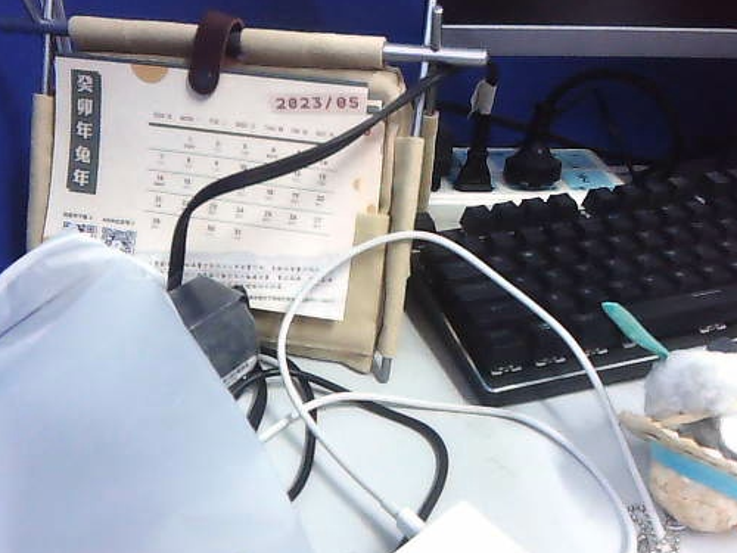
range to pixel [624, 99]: 0.56 metres
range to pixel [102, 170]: 0.33 metres
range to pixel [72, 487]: 0.21 metres
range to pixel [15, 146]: 0.38 metres
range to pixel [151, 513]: 0.20 metres
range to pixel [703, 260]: 0.38 metres
